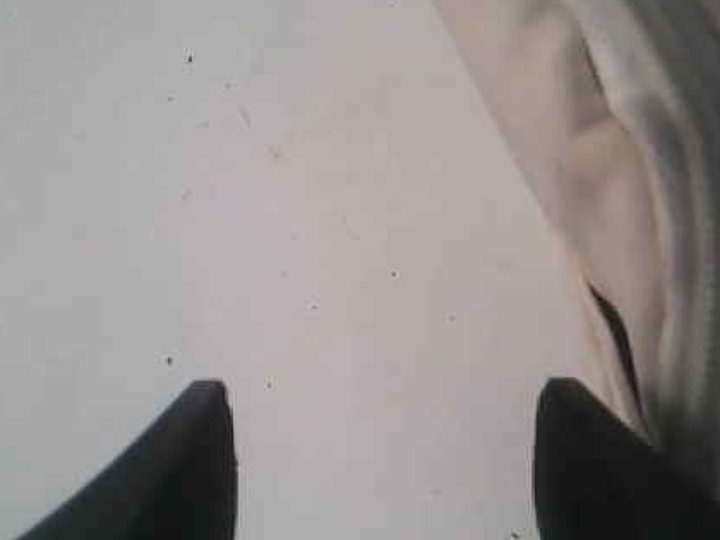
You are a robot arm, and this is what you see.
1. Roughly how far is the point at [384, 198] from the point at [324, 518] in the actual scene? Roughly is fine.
About 0.11 metres
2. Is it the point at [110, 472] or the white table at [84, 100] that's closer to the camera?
The point at [110, 472]
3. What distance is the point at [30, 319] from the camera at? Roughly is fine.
About 0.31 metres
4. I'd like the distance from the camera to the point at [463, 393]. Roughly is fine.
About 0.28 metres
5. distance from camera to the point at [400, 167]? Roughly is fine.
About 0.28 metres
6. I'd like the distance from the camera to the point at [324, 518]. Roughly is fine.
About 0.29 metres
